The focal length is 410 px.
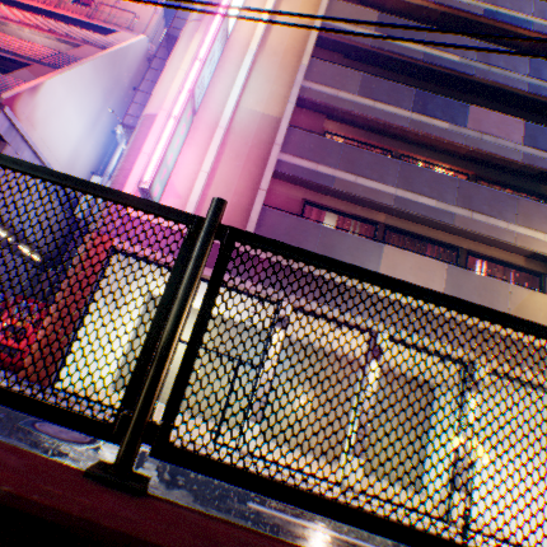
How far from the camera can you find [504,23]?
16.2 m

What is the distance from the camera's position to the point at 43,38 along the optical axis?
1750 centimetres

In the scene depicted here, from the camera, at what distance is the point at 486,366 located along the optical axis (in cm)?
1229

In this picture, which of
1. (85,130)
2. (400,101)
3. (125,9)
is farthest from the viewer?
(125,9)

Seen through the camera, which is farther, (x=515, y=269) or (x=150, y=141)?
(x=515, y=269)

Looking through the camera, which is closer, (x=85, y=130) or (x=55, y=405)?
(x=55, y=405)

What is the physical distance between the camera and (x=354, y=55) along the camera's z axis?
52.9 feet

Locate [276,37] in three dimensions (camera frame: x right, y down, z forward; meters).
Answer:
(0.11, -8.96, 14.68)

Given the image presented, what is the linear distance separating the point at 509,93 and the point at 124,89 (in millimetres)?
17350

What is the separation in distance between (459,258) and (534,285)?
2829 mm

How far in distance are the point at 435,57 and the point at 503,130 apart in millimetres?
3672

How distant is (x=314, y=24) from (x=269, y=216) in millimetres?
8016

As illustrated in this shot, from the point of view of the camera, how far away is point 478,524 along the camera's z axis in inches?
544

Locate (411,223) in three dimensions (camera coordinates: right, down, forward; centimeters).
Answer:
(485, -187, 1483)

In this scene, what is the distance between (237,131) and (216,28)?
3304mm

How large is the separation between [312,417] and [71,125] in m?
16.3

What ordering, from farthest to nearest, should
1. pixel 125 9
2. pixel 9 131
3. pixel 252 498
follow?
pixel 125 9, pixel 9 131, pixel 252 498

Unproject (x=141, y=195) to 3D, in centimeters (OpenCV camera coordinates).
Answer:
(-380, -228, 1124)

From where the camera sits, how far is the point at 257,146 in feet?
44.0

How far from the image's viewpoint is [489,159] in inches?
612

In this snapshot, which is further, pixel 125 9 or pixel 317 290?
pixel 125 9

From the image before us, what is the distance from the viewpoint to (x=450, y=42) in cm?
1549

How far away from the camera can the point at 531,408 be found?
13990 mm
